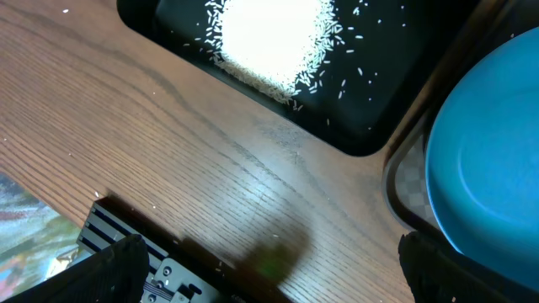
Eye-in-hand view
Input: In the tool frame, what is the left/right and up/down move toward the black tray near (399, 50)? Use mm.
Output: 114 mm to the right; 47 mm up.
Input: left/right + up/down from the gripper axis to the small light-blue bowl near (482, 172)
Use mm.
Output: 187 mm to the right; 50 mm down.
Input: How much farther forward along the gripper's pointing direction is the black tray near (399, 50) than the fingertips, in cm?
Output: 19 cm.
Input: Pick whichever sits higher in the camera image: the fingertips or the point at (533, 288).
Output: The fingertips.
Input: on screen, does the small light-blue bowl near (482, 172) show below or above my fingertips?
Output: Above.
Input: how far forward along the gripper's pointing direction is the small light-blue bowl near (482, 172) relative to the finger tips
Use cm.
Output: 14 cm.
